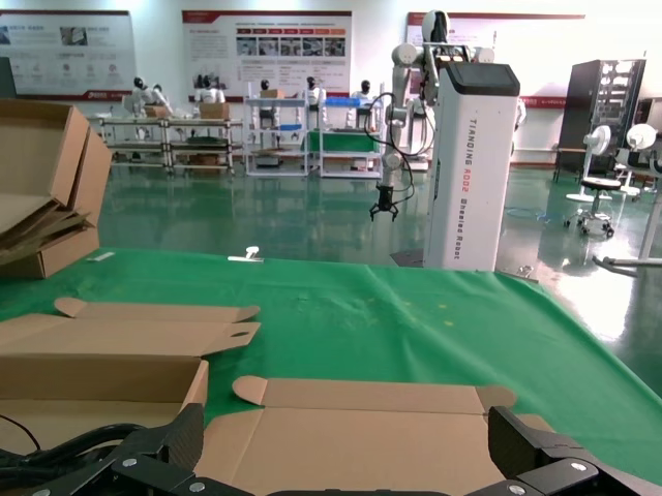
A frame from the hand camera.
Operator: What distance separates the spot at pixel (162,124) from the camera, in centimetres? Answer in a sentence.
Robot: The spot at pixel (162,124) is at a depth of 538.7 cm.
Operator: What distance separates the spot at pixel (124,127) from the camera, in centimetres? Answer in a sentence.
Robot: The spot at pixel (124,127) is at a depth of 572.7 cm.
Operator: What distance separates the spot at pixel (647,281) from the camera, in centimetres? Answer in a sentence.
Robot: The spot at pixel (647,281) is at a depth of 262.4 cm.
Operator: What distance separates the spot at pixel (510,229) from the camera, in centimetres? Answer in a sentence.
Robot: The spot at pixel (510,229) is at a depth of 357.8 cm.
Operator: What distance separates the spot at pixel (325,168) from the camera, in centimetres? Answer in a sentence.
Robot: The spot at pixel (325,168) is at a depth of 535.6 cm.
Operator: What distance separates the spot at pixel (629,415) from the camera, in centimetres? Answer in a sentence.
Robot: The spot at pixel (629,415) is at a depth of 43.1 cm.
